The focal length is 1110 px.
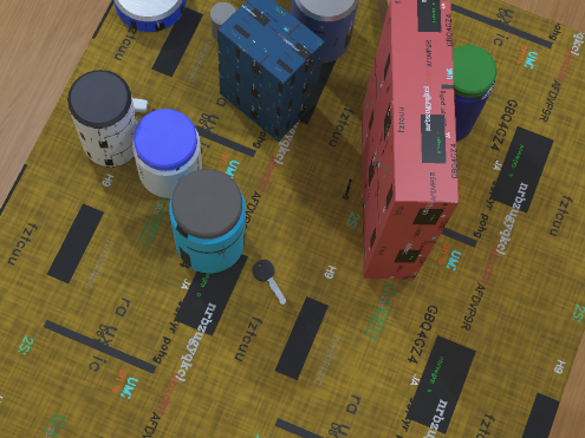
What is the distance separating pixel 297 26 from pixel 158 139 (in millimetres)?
187

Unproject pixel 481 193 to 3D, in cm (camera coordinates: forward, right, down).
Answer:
(126.8, 21.7, -3.0)

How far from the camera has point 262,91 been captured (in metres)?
1.185

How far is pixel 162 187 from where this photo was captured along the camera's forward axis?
3.965 feet

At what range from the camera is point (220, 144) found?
1272mm

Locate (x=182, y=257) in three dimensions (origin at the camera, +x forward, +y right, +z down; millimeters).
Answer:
(1208, -120, 43)

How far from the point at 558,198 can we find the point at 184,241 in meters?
0.441

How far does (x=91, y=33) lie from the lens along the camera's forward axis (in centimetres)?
226.6

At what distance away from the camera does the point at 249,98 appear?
4.038 feet

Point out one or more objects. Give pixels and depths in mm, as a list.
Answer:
- can (103, 117): 1144 mm
- box (409, 139): 999 mm

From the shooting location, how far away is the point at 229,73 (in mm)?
1216

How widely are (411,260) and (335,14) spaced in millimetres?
281

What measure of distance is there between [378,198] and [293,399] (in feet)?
0.801

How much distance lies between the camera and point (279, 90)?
1.148m

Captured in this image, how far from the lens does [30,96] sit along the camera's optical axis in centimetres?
221.7
